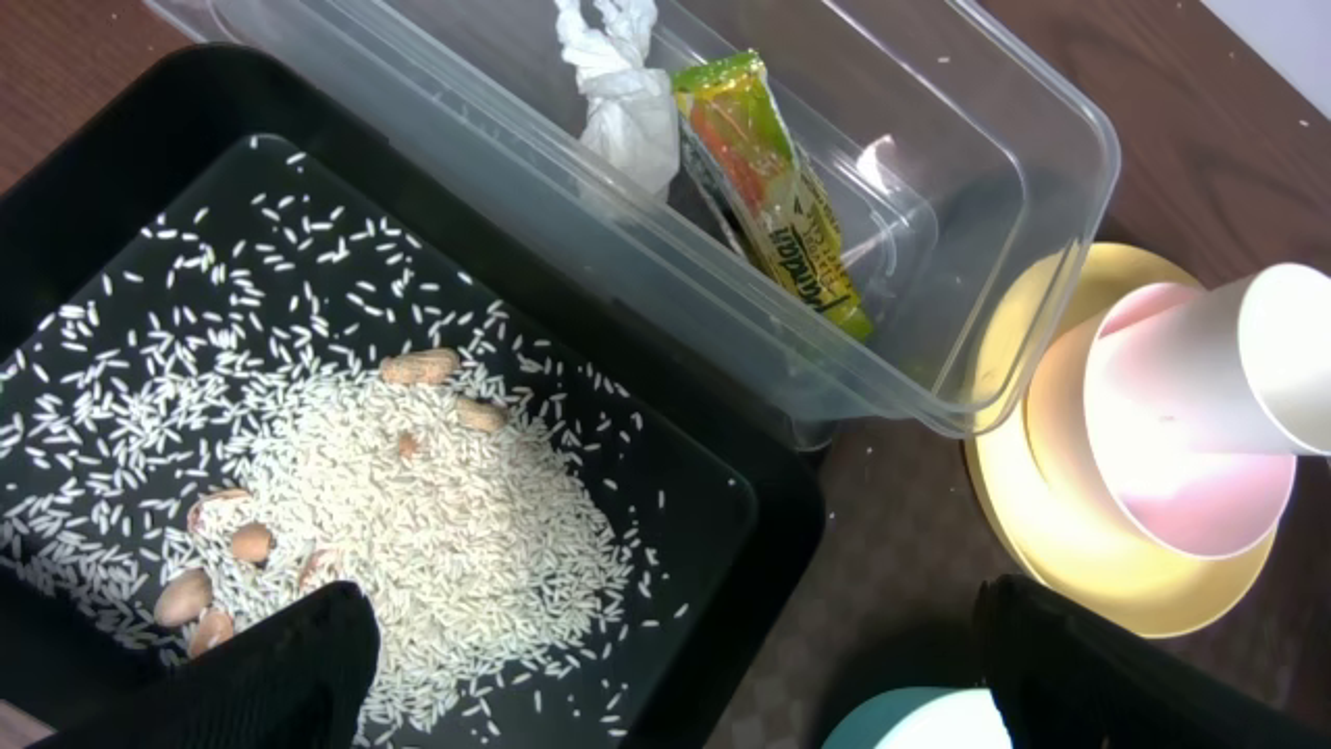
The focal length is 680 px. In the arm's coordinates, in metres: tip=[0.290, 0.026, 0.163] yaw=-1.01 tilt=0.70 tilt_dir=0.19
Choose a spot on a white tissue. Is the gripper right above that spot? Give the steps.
White tissue: at (631, 134)
Where the gripper would land: (536, 544)
Offset right in the image: about 0.024 m
Offset up in the image: about 0.153 m
Image right, in the arm's axes = (cos(yaw), sin(yaw)) = (cos(-1.01), sin(-1.01)) = (0.532, -0.847)
Image up, in the arm's axes = (-sin(yaw), cos(yaw)) = (0.847, 0.532)
Move = offset right * image right + offset up * image up = 0.024 * (0.532, -0.847) + 0.153 * (0.847, 0.532) = (0.142, 0.061) m
New position = tip + move = (0.290, 0.026) + (0.142, 0.061) = (0.432, 0.087) m
Length of the move = sqrt(0.142^2 + 0.061^2) = 0.155 m
Lined up (within 0.02 m)? 0.155 >= 0.02, so no
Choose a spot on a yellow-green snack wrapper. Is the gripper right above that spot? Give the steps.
Yellow-green snack wrapper: at (745, 163)
Where the gripper would land: (536, 544)
Offset right in the image: about 0.075 m
Offset up in the image: about 0.154 m
Image right, in the arm's axes = (cos(yaw), sin(yaw)) = (cos(-1.01), sin(-1.01)) = (0.532, -0.847)
Image up, in the arm's axes = (-sin(yaw), cos(yaw)) = (0.847, 0.532)
Move = offset right * image right + offset up * image up = 0.075 * (0.532, -0.847) + 0.154 * (0.847, 0.532) = (0.170, 0.018) m
New position = tip + move = (0.290, 0.026) + (0.170, 0.018) = (0.460, 0.044) m
Length of the move = sqrt(0.170^2 + 0.018^2) = 0.171 m
Lined up (within 0.02 m)? 0.171 >= 0.02, so no
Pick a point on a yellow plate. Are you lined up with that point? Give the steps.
Yellow plate: at (1161, 591)
Where the gripper would land: (536, 544)
Offset right in the image: about 0.289 m
Offset up in the image: about -0.022 m
Image right, in the arm's axes = (cos(yaw), sin(yaw)) = (cos(-1.01), sin(-1.01)) = (0.532, -0.847)
Image up, in the arm's axes = (-sin(yaw), cos(yaw)) = (0.847, 0.532)
Move = offset right * image right + offset up * image up = 0.289 * (0.532, -0.847) + (-0.022) * (0.847, 0.532) = (0.135, -0.256) m
New position = tip + move = (0.290, 0.026) + (0.135, -0.256) = (0.425, -0.230) m
Length of the move = sqrt(0.135^2 + (-0.256)^2) = 0.289 m
Lined up (within 0.02 m)? 0.289 >= 0.02, so no
